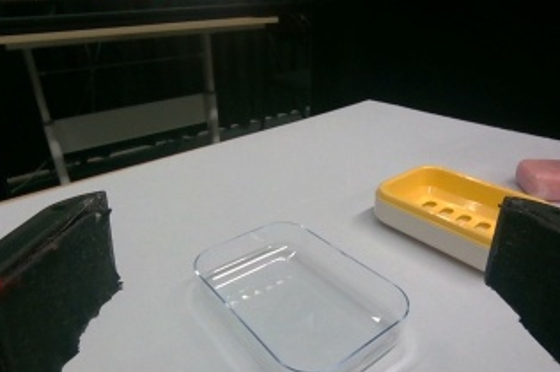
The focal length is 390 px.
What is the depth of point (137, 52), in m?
2.139
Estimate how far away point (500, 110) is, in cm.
88.3
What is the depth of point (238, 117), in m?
2.659
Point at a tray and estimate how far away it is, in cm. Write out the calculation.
Pixel: (318, 312)
Edges: (243, 340), (353, 258)
Apparent size = sqrt((353 - 243)**2 + (340 - 258)**2) = 137 px
Physical size ~ 10.0 cm
Distance from the camera = focal length * physical size / apparent size = 390 * 10.0 / 137 = 28.5 cm
